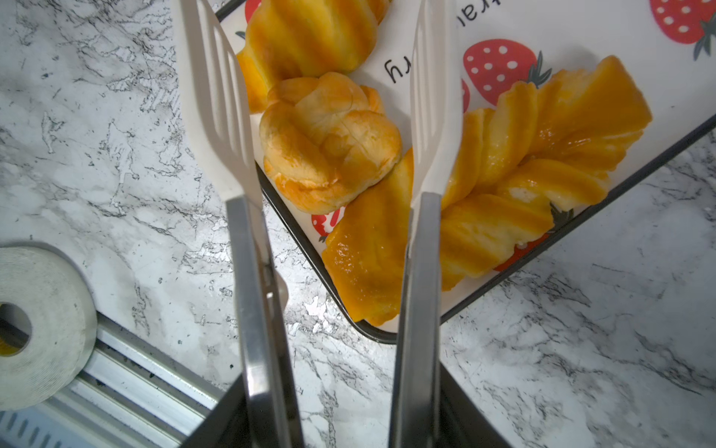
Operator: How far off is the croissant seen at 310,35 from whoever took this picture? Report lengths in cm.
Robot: 15.3 cm
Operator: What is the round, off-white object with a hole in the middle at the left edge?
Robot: It looks like a roll of tape.
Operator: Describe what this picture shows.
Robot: A gripper with two white slotted fingers is held over a strawberry-patterned tray of golden bread pieces on a marble-look surface.
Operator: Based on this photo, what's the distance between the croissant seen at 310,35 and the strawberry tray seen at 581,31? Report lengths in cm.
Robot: 20.0 cm
